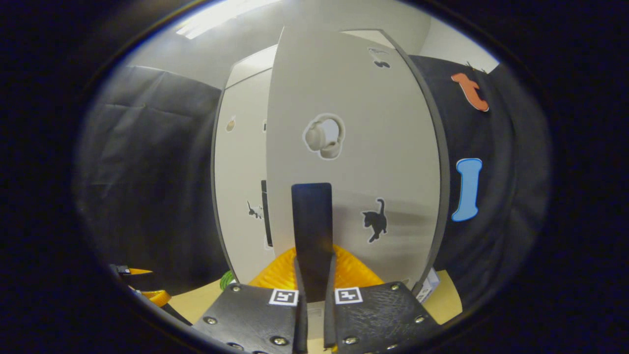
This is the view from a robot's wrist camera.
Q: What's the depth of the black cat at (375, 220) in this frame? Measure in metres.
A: 0.159
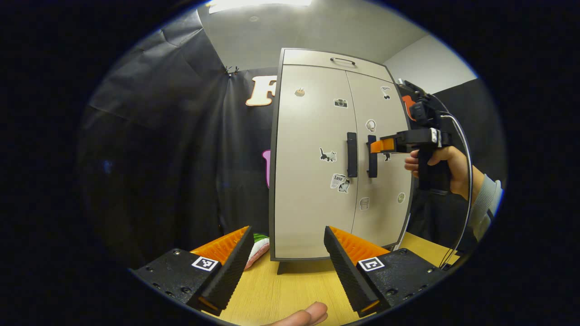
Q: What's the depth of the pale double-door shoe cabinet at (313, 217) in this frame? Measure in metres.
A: 0.402
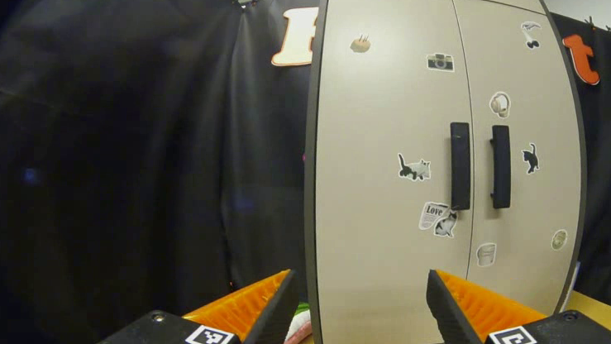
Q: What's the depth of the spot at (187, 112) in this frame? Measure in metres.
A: 0.727
